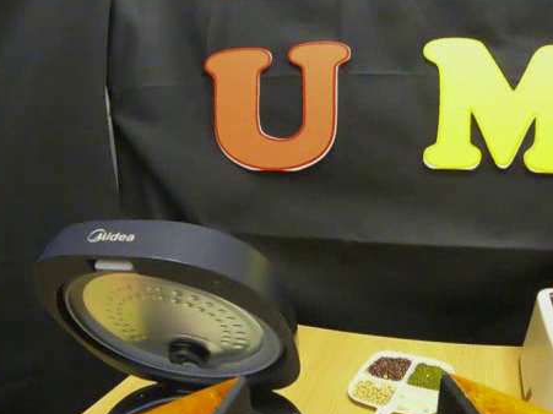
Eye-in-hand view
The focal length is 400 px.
The distance from the camera to the point at (250, 223) is 838 millimetres.
Of the point at (124, 320) and the point at (388, 1), the camera is farther from the point at (388, 1).
The depth of the point at (438, 110) is 664 millimetres.
The point at (124, 320) lies at a distance from the point at (223, 243) of about 154 millimetres.
The camera is separated from the point at (453, 225) by 691 millimetres.
Of the point at (87, 404) and the point at (223, 243), the camera is farther from the point at (87, 404).
